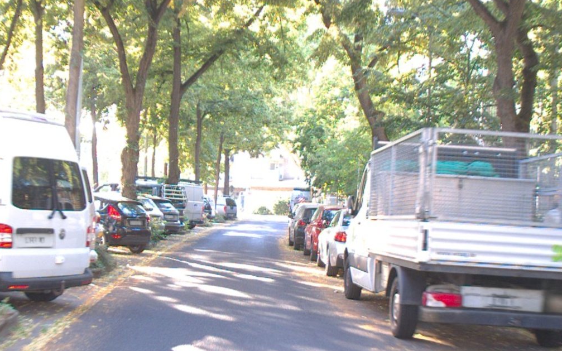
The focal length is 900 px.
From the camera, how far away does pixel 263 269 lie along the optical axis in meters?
20.0

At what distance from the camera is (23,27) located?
105 ft

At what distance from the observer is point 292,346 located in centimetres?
935

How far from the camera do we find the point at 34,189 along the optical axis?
1127 cm

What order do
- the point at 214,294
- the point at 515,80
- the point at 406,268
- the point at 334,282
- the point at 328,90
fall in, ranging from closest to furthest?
1. the point at 406,268
2. the point at 214,294
3. the point at 334,282
4. the point at 515,80
5. the point at 328,90

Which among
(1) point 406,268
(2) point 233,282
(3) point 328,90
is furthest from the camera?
(3) point 328,90

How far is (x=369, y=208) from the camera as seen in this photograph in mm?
12545

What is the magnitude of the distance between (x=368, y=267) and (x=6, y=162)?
516cm

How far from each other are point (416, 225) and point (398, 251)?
919mm

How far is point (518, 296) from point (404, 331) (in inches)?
58.8

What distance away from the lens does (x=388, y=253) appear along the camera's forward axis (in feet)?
36.8

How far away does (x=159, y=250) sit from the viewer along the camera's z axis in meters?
26.1

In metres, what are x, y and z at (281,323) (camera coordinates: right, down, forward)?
(0.01, 1.74, 11.13)

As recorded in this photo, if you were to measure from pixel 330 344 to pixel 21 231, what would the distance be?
4.14 m

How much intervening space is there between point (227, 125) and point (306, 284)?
4366 cm

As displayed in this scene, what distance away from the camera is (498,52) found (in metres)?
19.7

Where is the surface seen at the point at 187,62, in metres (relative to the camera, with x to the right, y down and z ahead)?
(-4.45, -5.09, 42.58)

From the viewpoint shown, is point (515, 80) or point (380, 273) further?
point (515, 80)

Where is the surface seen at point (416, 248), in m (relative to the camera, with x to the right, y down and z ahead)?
(1.43, 0.75, 9.75)

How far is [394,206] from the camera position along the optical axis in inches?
437

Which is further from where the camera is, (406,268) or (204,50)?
(204,50)

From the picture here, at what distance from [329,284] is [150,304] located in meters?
5.19

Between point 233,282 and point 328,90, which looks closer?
point 233,282
